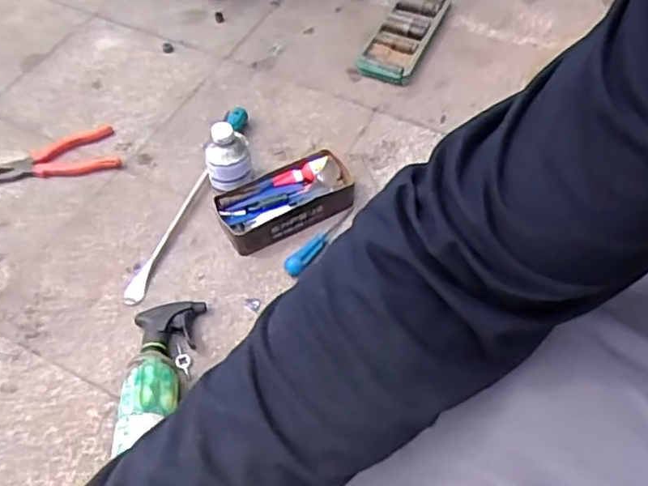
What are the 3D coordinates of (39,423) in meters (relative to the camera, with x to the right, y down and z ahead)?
(-0.330, 0.209, 0.715)

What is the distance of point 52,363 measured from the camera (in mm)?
760

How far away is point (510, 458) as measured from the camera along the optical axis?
0.362 meters

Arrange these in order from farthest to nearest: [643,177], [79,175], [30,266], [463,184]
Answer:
1. [79,175]
2. [30,266]
3. [463,184]
4. [643,177]

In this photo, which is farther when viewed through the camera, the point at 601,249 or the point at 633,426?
the point at 633,426

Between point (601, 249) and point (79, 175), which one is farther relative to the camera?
point (79, 175)

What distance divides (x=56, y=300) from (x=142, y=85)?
410 millimetres

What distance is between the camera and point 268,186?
35.21 inches

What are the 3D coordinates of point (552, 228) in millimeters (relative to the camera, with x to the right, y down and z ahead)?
(103, -6, 282)

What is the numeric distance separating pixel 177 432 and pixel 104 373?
1.540 feet

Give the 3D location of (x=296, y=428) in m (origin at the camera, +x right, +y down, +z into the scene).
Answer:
(-0.014, 0.095, 0.317)

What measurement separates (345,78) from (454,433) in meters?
0.817

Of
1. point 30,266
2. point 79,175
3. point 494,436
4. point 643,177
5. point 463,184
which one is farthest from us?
point 79,175

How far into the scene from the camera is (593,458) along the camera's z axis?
36.7 cm

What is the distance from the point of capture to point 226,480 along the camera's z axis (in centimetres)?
31.1

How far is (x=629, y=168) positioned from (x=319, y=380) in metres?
0.175

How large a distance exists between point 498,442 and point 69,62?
3.219 ft

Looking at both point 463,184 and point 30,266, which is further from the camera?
point 30,266

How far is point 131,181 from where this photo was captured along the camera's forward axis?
929 millimetres

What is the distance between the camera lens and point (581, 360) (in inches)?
14.39

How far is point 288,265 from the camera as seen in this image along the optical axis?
0.832 meters

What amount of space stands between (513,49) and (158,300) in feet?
2.604

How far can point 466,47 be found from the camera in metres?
1.151
